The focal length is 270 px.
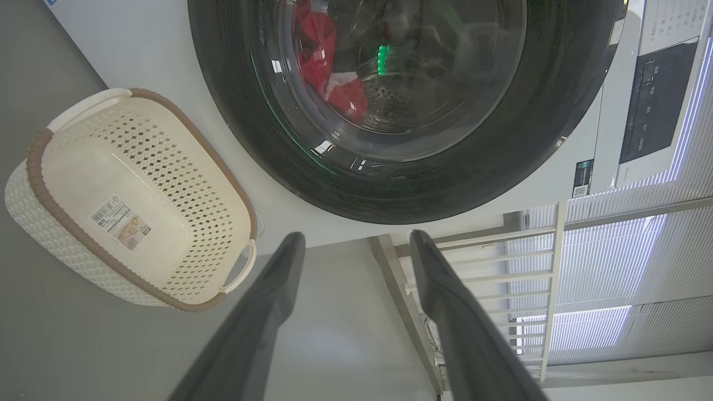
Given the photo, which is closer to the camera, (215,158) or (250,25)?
(250,25)

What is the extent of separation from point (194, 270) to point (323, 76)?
417 mm

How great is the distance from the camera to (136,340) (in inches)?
16.90

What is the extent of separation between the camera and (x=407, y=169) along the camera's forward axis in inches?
17.48

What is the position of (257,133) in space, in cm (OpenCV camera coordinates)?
(-14.6, -12.1, 40.1)

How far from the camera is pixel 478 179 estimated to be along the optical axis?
400 millimetres

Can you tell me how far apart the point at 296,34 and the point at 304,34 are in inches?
0.66

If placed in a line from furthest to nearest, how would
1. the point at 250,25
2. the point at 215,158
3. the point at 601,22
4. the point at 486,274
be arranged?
1. the point at 486,274
2. the point at 215,158
3. the point at 250,25
4. the point at 601,22

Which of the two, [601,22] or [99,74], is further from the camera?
[99,74]

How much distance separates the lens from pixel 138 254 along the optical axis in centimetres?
45.3

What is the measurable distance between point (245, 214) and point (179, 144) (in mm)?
162

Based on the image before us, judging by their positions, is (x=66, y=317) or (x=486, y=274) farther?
(x=486, y=274)

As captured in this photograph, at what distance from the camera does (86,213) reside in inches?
15.33

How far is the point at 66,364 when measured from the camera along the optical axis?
337 millimetres

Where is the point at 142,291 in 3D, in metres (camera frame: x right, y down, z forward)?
(-0.267, 0.096, 0.331)

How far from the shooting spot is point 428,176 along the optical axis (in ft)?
1.390

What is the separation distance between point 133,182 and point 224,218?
6.39 inches

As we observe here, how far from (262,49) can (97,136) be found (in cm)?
27.8

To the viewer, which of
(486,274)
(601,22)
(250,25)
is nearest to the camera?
(601,22)

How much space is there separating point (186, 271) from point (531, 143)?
1.986 feet

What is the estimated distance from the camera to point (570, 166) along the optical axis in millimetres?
395

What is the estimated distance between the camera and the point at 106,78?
437mm

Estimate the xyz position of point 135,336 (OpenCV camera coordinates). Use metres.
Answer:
(-0.360, 0.198, 0.429)
